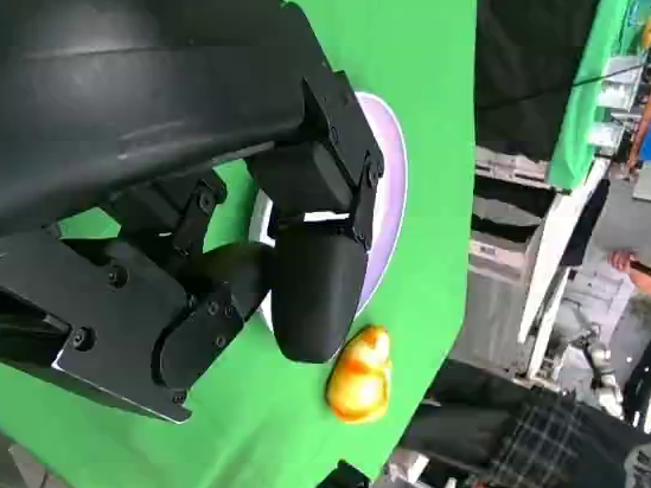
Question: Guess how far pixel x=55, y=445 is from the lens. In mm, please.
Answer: 231 mm

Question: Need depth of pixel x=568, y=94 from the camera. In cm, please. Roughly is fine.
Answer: 95 cm

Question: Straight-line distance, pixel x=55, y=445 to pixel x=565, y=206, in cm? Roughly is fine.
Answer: 130 cm

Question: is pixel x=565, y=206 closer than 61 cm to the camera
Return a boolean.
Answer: False

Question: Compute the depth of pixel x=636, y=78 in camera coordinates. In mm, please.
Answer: 916 mm

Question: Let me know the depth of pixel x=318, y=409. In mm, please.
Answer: 461 mm

